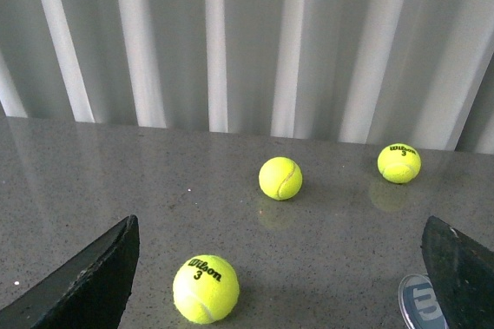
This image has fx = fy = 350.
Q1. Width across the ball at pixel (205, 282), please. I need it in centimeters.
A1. 6.6

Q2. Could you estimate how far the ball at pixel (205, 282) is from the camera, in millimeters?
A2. 334

